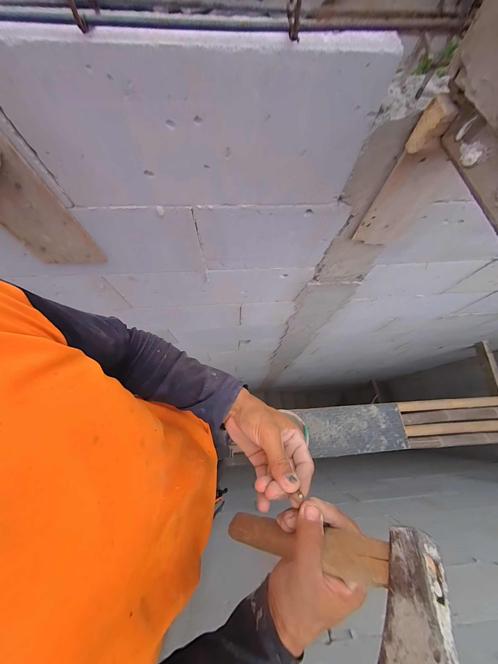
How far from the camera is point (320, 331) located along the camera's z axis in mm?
1160

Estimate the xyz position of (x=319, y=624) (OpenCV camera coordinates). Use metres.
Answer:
(0.065, 0.268, 0.206)

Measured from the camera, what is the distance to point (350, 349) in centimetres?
150.9

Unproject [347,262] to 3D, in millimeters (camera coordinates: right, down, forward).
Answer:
(277, -195, 633)

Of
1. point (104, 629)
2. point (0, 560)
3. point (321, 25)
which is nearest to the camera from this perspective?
point (0, 560)

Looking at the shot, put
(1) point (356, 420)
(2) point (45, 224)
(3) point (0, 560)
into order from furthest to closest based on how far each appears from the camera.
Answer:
(1) point (356, 420) > (2) point (45, 224) > (3) point (0, 560)

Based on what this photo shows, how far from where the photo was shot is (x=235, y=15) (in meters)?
0.26

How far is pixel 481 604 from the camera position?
22.88 inches

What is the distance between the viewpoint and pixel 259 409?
303mm

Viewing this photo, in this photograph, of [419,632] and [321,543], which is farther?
[321,543]

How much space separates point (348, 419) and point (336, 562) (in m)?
1.30

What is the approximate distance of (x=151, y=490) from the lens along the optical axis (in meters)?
0.19

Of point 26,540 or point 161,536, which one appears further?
point 161,536

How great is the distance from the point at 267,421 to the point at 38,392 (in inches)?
9.07

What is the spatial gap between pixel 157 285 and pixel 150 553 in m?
0.62

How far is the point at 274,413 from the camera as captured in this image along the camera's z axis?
30.7cm

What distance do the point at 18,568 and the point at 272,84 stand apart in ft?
1.56

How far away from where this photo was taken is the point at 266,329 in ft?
3.54

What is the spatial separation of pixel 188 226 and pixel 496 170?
18.23 inches

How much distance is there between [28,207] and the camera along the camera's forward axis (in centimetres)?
41.1

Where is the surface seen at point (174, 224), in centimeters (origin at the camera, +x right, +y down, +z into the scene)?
(-15.4, -22.4, 46.9)

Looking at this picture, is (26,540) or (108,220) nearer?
(26,540)

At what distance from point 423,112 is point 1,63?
20.42 inches
